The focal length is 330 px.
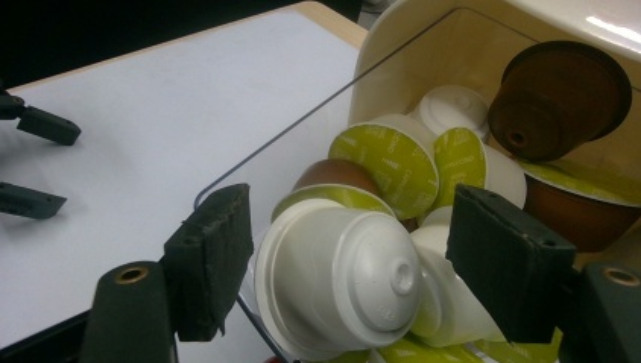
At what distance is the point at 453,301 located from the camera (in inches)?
3.75

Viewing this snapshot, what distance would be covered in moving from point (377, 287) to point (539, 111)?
10.4 centimetres

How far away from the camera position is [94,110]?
13.14 inches

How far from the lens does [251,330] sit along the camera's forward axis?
22.5cm

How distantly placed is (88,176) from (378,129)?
271 millimetres

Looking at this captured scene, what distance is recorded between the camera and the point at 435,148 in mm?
157

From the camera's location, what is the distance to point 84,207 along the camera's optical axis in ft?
0.873

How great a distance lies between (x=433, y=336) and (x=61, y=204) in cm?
27.8

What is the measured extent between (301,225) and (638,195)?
0.130 m

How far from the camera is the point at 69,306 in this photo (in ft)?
0.722

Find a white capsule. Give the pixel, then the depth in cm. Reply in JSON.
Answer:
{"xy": [333, 277], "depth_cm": 8.5}

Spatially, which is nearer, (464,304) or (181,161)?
(464,304)

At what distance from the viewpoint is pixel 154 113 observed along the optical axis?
0.341 metres

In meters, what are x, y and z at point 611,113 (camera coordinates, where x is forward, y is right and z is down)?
(0.133, 0.118, -0.028)

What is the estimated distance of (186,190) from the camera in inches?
11.33

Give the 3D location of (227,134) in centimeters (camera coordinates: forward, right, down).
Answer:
(33.5, -9.5, -4.8)

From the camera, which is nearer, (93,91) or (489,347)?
(489,347)

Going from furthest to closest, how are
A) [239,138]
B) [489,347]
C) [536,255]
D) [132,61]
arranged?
1. [132,61]
2. [239,138]
3. [489,347]
4. [536,255]
